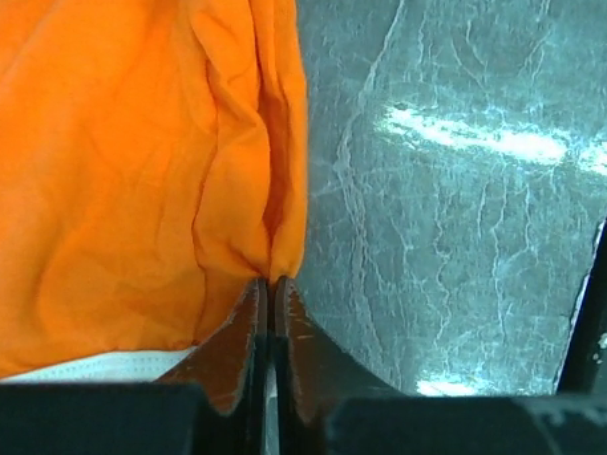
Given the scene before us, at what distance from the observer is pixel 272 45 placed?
0.142 meters

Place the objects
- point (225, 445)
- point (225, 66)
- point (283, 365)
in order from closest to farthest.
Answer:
point (225, 445) < point (283, 365) < point (225, 66)

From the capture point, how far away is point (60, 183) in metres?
0.150

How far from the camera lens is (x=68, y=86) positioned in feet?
0.487

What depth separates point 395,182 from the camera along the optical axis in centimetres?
14.9

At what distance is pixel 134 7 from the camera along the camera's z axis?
0.147m

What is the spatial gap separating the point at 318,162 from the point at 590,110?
7.5 cm

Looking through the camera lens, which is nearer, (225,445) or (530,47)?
(225,445)

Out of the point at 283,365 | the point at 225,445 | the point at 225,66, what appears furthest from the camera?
the point at 225,66

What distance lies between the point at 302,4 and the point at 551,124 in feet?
0.254

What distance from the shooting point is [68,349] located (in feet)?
0.509

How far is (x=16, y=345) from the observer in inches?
6.03

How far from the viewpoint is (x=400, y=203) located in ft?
0.490

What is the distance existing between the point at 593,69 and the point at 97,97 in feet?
0.453

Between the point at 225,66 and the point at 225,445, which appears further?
the point at 225,66

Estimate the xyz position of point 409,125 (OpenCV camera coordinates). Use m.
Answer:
(0.030, -0.029, 0.148)

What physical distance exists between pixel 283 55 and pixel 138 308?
85 mm

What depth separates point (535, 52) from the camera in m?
0.144

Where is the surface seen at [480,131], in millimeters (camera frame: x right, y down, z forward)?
(49, -26, 146)

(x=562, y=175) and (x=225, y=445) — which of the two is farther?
(x=562, y=175)

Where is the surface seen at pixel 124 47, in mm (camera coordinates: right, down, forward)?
(-52, -52, 148)

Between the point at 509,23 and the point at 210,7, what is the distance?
81 millimetres

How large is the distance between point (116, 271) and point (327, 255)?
6.3 cm
